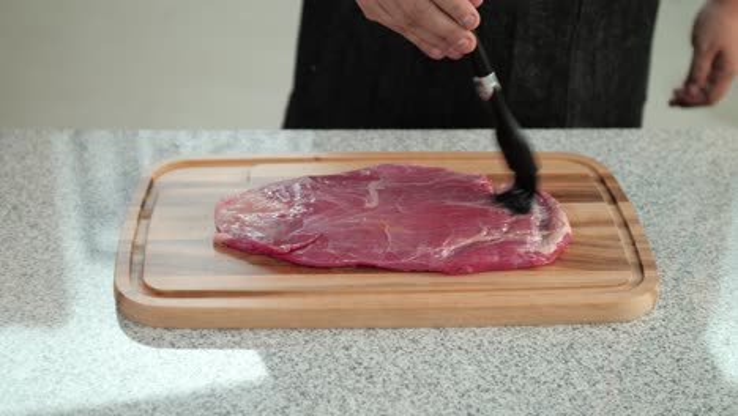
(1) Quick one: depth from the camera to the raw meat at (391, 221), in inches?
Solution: 51.0 in
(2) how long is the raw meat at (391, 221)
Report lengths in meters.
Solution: 0.302 m
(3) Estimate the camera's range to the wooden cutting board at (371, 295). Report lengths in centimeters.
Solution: 120.6 cm
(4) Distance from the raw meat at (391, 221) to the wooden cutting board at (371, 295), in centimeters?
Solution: 10.9 cm
